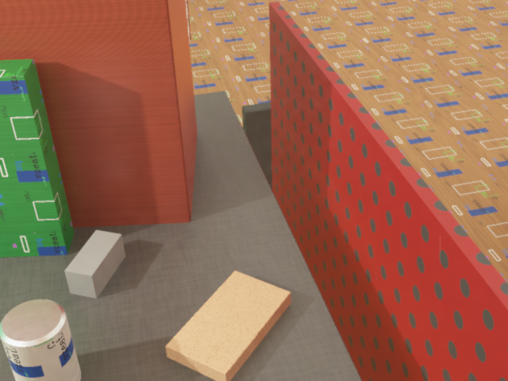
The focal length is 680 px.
From this vantage point, how far off is the box located at <228, 326>? Use a full sentence.
The z-distance from the camera to the box located at <228, 326> is 88.0 cm.
What's the depth of the block located at <95, 263> in this frame? Use a full sentence.
In this image, the depth of the block located at <95, 263> is roughly 95.6 cm.
Tell me the distance from the camera to the can located at <40, 342>. Use a full sentence.
The camera is separated from the can located at <40, 342> by 75.3 cm.
Any idea how far the can located at <40, 342> is from the box located at <228, 326>? Use a full sentence.
The can located at <40, 342> and the box located at <228, 326> are 24.0 cm apart.
Which one is closer to the lens, the spot at <365, 198> or the spot at <189, 80>, in this image? Use a full sentence.
In this photo, of the spot at <365, 198> and the spot at <189, 80>, the one closer to the camera is the spot at <365, 198>.
